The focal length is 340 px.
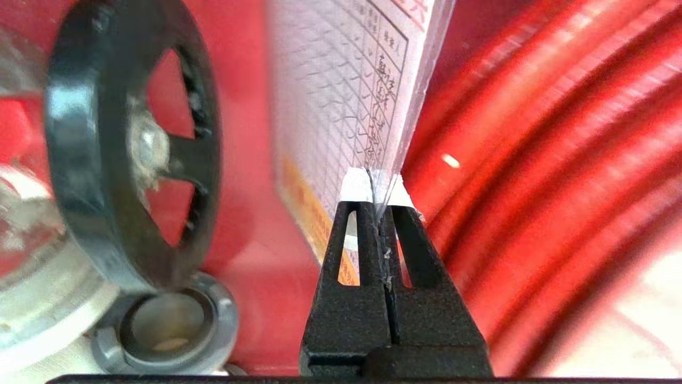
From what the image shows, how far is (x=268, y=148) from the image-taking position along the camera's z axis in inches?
9.56

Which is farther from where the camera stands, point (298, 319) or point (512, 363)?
point (298, 319)

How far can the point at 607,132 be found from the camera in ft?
0.41

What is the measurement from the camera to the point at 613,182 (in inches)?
4.71

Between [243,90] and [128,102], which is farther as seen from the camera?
[243,90]

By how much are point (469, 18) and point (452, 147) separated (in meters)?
0.10

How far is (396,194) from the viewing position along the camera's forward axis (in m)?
0.12

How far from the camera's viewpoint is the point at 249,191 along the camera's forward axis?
269 mm

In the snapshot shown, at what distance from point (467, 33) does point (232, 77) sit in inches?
5.48

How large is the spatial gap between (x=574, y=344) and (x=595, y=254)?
38mm

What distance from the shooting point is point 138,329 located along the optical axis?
0.875 ft

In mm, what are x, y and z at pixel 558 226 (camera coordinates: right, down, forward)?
(82, 13, 130)

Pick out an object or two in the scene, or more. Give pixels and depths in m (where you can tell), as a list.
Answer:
- inspection card (352, 101)
- red hose coils (533, 187): 0.141 m
- black handwheel (132, 160)

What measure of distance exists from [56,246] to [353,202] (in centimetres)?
16.2

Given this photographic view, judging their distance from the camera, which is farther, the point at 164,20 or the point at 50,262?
the point at 50,262

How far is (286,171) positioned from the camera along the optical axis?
0.834 ft

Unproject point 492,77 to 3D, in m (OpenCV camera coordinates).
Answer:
(0.059, -0.046, 0.135)

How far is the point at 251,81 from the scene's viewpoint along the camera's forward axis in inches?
8.21
